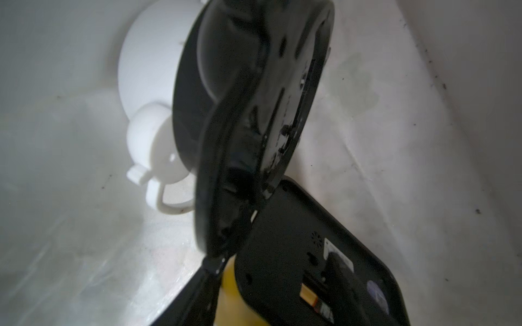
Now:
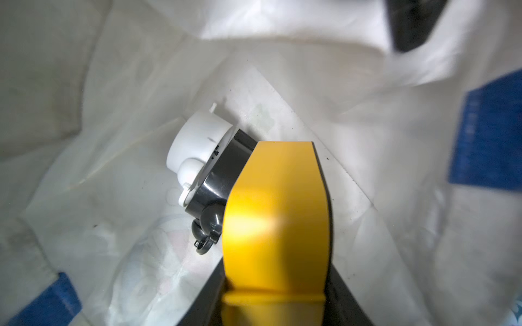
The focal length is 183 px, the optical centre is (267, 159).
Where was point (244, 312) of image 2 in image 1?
out of view
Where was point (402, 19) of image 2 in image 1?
moved
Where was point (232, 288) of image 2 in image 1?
moved
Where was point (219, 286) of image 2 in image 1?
on the gripper
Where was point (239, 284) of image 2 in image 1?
moved
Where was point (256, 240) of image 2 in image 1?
out of view
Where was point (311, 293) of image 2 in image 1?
moved
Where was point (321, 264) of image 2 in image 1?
moved
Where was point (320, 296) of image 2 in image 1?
moved
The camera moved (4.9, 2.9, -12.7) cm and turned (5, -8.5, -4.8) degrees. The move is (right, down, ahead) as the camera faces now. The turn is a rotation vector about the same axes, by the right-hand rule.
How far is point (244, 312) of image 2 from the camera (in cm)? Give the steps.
Same point in image 1: out of view, so can't triangulate
Estimated depth ≈ 6.8 cm
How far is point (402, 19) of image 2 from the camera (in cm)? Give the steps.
Same point in image 1: it moved, so can't triangulate
Estimated depth ≈ 6.0 cm
